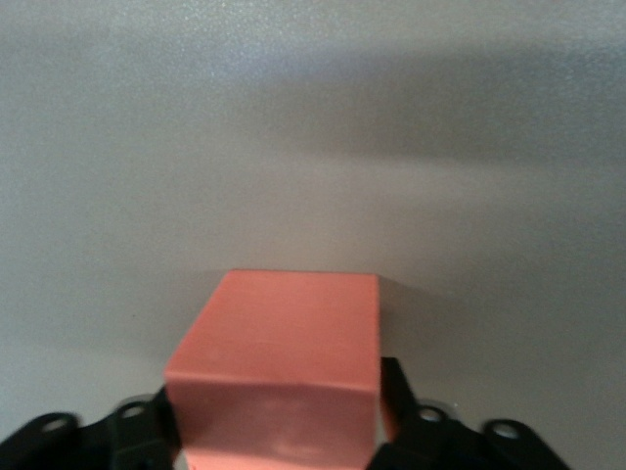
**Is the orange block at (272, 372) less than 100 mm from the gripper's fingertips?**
Yes.

